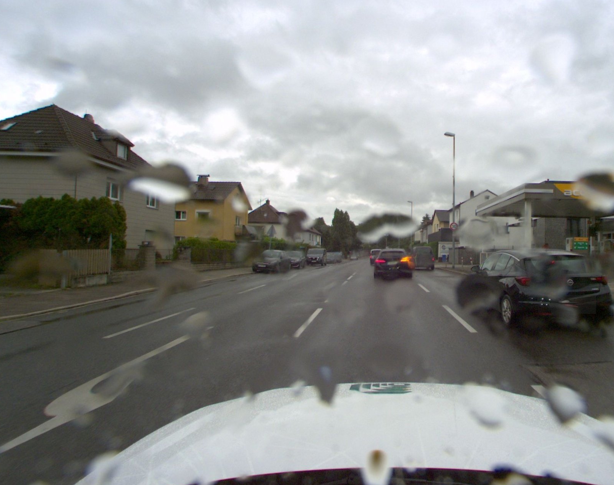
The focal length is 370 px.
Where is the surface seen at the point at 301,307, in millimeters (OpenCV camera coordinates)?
(-72, 1616, 9561)

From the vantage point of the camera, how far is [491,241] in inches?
1461

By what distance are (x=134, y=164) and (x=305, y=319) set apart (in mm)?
24352

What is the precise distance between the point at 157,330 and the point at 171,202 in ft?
82.6

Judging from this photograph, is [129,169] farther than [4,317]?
Yes

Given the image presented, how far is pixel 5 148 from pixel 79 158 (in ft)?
11.7

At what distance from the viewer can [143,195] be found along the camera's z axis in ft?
91.3

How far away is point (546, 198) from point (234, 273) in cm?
1870

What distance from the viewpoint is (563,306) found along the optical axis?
5237 millimetres

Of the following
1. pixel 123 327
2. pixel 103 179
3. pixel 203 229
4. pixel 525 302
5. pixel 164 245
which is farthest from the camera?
pixel 203 229

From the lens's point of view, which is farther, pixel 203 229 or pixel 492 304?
pixel 203 229

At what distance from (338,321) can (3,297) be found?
9826 millimetres

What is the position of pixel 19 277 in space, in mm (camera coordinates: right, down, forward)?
(-10552, 1311, 16285)

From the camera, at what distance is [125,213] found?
663 inches

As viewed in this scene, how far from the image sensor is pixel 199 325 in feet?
25.5

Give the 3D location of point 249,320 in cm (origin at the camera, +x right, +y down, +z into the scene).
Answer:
(-112, 161, 807)

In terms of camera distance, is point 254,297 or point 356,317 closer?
point 356,317

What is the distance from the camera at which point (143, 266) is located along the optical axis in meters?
17.7

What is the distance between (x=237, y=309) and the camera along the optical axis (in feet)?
31.5

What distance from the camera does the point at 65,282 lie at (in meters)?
13.9

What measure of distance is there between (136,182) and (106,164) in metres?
3.40

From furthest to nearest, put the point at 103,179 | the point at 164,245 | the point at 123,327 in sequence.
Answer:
1. the point at 164,245
2. the point at 103,179
3. the point at 123,327

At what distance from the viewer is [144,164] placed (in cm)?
3046
